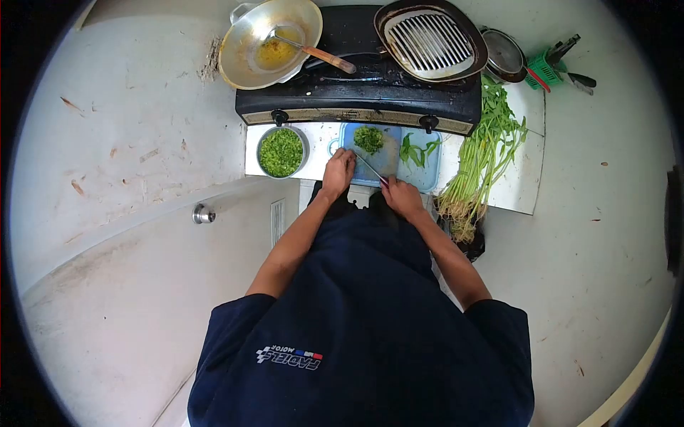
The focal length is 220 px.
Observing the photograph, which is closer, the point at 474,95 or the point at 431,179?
the point at 474,95

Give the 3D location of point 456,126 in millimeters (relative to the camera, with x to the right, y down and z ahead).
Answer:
(302, -264, 510)

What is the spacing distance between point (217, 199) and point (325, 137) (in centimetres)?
46.0

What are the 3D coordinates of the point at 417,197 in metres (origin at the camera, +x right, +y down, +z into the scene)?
(0.184, -0.063, 0.549)

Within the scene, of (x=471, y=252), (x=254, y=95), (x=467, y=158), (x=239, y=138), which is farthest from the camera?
(x=471, y=252)

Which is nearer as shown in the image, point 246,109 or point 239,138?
point 246,109

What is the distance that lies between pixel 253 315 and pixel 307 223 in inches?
9.75

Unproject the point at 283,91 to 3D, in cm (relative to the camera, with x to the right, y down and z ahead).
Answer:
(-17.4, -35.8, 50.6)

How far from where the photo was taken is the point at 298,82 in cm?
49.3

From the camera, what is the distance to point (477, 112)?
46.1 cm

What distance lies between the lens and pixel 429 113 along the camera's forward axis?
19.44 inches

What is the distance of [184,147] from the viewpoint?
0.421 m

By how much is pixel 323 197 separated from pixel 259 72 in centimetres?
38.8

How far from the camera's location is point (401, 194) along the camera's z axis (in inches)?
21.56

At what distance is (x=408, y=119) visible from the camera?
1.770ft

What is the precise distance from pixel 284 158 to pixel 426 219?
445 millimetres

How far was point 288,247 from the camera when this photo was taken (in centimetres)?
42.3

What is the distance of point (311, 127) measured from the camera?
0.655 meters

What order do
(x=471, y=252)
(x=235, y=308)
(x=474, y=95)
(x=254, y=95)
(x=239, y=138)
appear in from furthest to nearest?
(x=471, y=252) → (x=239, y=138) → (x=254, y=95) → (x=474, y=95) → (x=235, y=308)

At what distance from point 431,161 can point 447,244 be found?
299 millimetres

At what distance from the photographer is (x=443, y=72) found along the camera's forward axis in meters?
0.409

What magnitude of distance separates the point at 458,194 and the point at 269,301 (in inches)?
23.32

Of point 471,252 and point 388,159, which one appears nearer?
point 388,159
